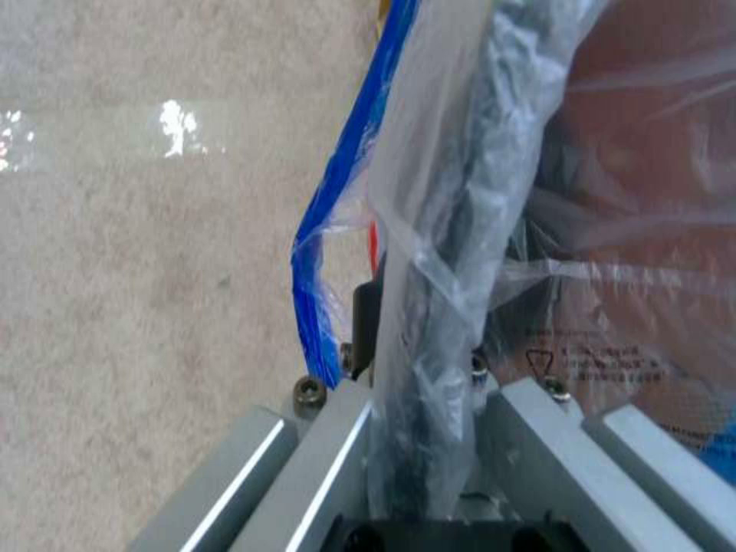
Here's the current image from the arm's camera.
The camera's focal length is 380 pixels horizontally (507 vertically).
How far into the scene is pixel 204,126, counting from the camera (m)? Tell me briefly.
The distance from the camera to pixel 204,126 is 0.405 m.
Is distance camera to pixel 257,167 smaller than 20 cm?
no
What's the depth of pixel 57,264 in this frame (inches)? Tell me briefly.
Measured from the camera, pixel 57,264 is 14.9 in away.
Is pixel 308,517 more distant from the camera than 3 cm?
yes
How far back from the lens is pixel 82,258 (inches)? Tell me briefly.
Measured from the camera, pixel 82,258 is 15.0 in away.
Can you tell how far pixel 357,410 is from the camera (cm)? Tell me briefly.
Measured from the camera, pixel 357,410 is 8.6 cm away.
